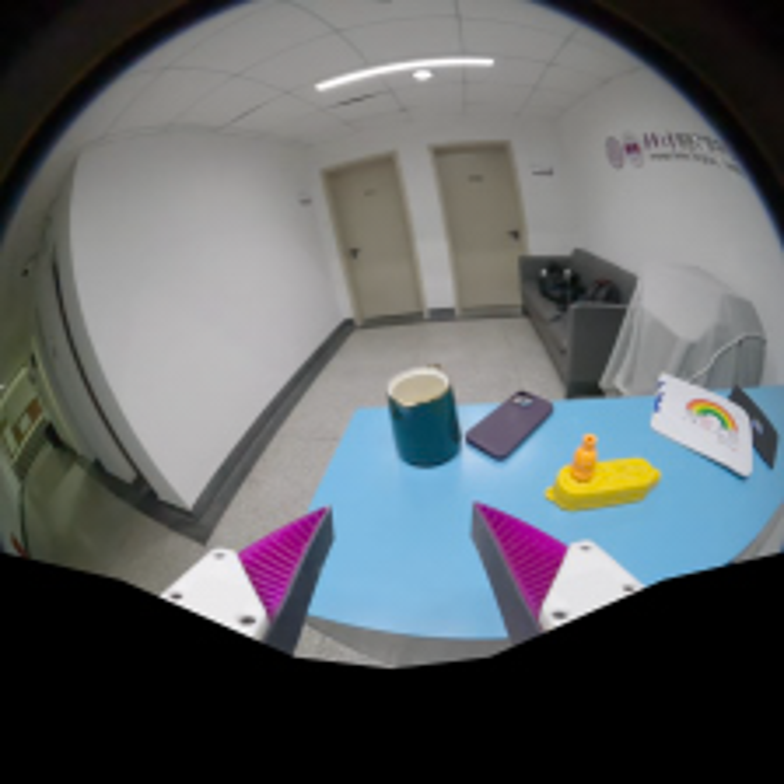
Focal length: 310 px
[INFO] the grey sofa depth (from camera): 1490 millimetres
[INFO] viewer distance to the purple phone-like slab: 469 millimetres
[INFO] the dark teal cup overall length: 149 millimetres
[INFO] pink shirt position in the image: Pink shirt not visible
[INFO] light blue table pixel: (421,526)
